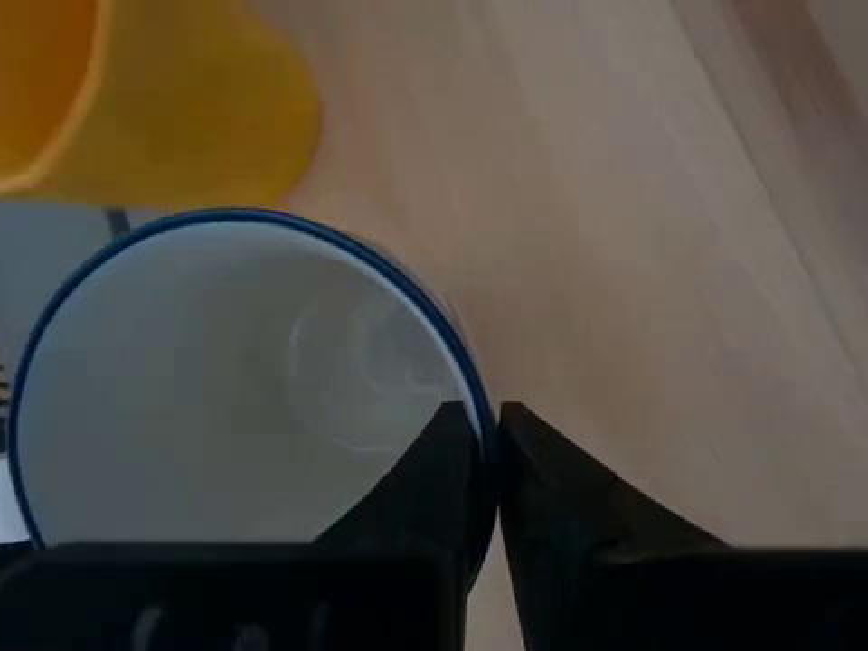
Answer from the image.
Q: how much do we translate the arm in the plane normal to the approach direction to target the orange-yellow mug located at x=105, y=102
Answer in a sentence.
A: To face the orange-yellow mug located at x=105, y=102 head-on, the hand should translate 9.0cm to the left and 6.0cm up.
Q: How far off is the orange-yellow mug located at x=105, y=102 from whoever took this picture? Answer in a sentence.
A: The range from the camera to the orange-yellow mug located at x=105, y=102 is 13.9cm.
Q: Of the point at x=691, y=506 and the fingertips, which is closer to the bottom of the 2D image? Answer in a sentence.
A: The point at x=691, y=506 is nearer the bottom of the 2D image than the fingertips.
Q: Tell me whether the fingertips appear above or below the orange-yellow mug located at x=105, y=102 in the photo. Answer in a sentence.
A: The fingertips appear below the orange-yellow mug located at x=105, y=102 in the photo.
